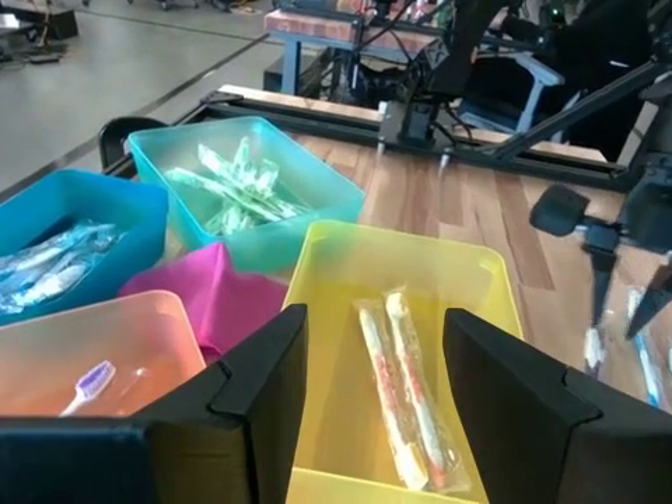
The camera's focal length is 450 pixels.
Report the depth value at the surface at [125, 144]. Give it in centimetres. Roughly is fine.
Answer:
About 64 centimetres.
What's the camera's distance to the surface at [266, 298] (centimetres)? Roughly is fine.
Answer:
About 40 centimetres.
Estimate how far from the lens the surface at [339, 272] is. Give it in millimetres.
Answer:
About 467 millimetres.
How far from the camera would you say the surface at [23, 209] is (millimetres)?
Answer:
About 431 millimetres.
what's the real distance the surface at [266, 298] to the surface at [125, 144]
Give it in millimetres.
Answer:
About 385 millimetres.
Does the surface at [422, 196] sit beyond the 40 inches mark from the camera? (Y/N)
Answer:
N.
